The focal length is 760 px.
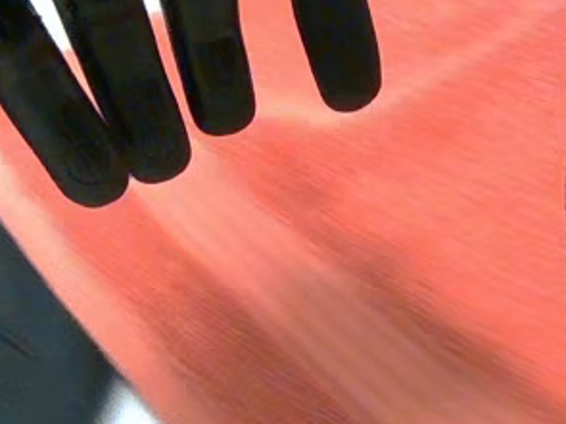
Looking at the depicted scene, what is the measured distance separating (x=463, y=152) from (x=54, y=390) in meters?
0.161

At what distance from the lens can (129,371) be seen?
9.46 inches

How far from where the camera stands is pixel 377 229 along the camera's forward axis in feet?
0.821

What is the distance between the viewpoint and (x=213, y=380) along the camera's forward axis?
225mm

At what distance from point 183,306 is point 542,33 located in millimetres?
172

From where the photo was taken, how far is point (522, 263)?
0.227 meters

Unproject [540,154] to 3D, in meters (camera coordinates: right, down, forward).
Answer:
(0.088, -0.019, 0.255)

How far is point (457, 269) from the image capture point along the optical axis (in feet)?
0.759

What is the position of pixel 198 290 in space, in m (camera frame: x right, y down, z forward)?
(-0.028, 0.027, 0.252)

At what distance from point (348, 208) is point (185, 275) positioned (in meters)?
0.061

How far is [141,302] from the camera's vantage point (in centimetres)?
25.7

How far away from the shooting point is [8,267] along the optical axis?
0.937 feet

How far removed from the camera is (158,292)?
0.257m

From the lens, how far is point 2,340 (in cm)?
26.5

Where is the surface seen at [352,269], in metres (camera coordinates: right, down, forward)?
(0.022, 0.018, 0.237)
